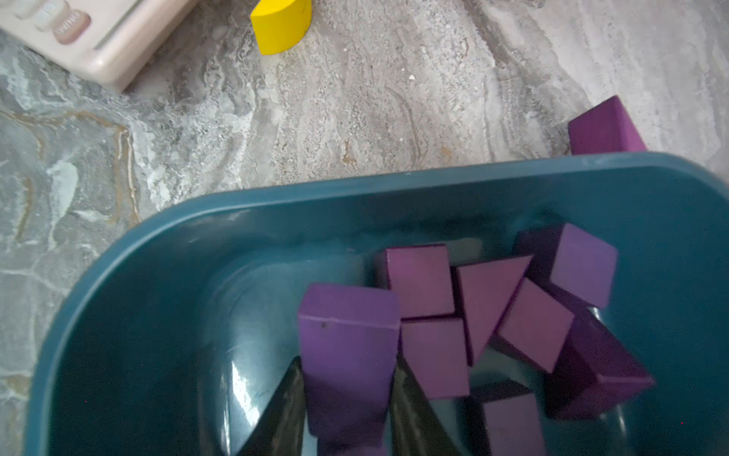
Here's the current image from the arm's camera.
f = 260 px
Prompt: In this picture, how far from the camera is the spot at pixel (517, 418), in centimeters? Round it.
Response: ~12 cm

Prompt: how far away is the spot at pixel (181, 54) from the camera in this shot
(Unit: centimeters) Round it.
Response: ~15 cm

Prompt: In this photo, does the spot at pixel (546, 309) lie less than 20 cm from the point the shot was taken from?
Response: yep

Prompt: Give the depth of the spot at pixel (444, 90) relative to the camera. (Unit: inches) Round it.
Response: ~7 in

